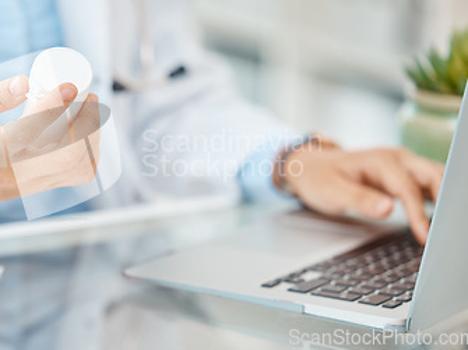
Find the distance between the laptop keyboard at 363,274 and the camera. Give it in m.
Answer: 0.764 metres
